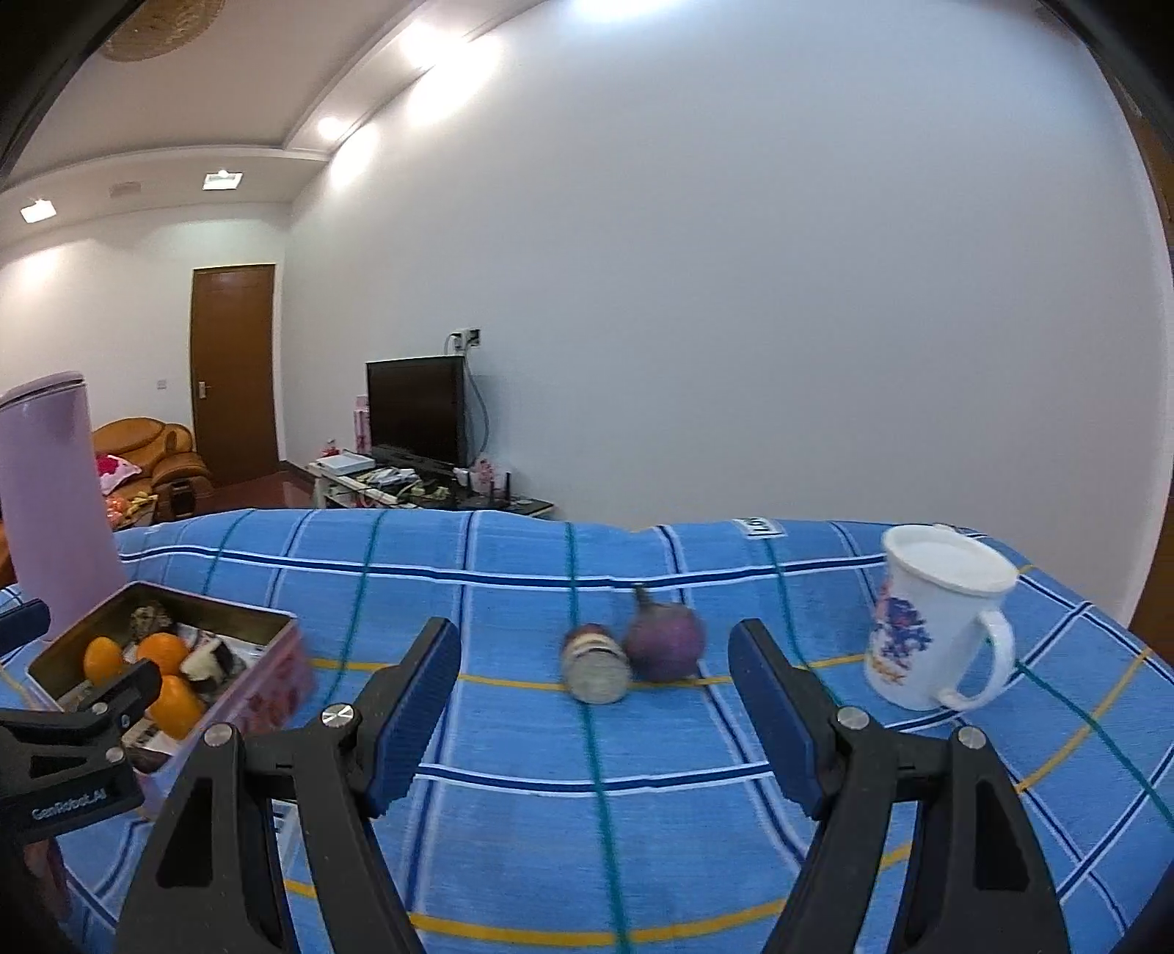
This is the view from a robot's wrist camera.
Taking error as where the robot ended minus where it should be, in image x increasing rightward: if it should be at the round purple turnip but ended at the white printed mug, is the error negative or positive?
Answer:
Positive.
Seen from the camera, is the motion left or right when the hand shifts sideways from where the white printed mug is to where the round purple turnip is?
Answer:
Left.
